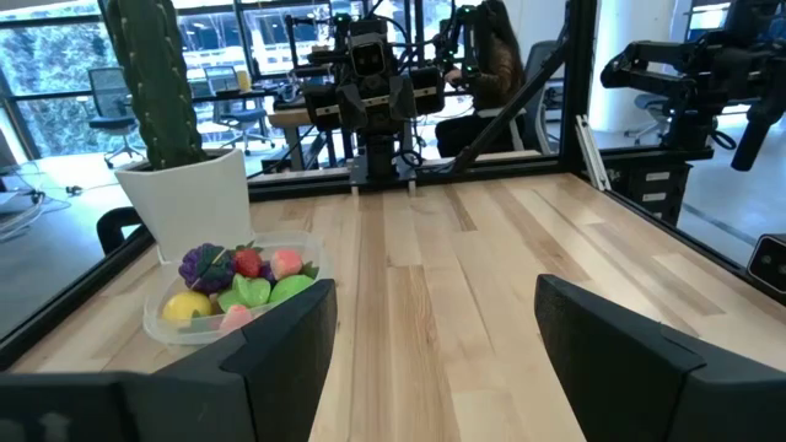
**Question:** how far ahead along the gripper direction is the red strawberry
Measure in mm.
**Answer:** 284 millimeters

**Question:** Which direction and how far sideways to align the fingertips with the red strawberry? Measure in mm.
**Answer:** left: 168 millimeters

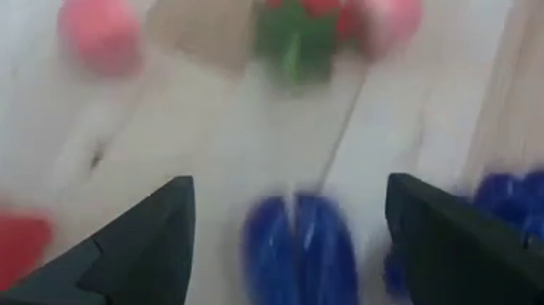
**Question:** how far ahead along the gripper direction is the pink fruit at (99,24)
Measure in mm.
**Answer:** 66 millimeters

**Question:** Which direction and how far sideways to align the fingertips with the pink fruit at (99,24)? Measure in mm.
**Answer:** left: 60 millimeters

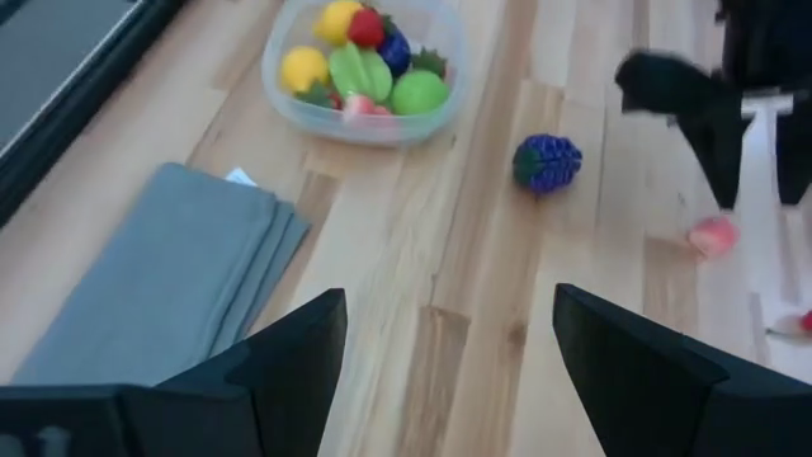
**Question:** how far ahead along the gripper direction is the grey cloth at (168,298)
Measure in mm.
**Answer:** 157 millimeters

**Question:** Which direction and how far sideways to align the fingertips with the grey cloth at (168,298)? Measure in mm.
**Answer:** left: 181 millimeters

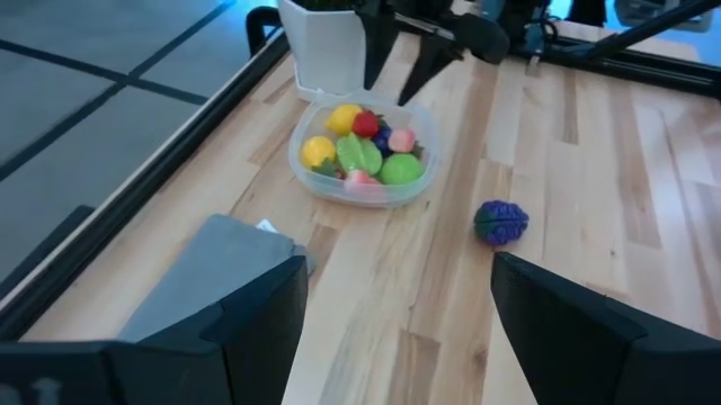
**Question:** how far ahead along the gripper direction is the grey cloth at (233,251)
Measure in mm.
**Answer:** 239 millimeters

**Question:** Which direction and how far sideways to align the fingertips with the red fruit at (366,125)? Measure in mm.
**Answer:** left: 8 millimeters

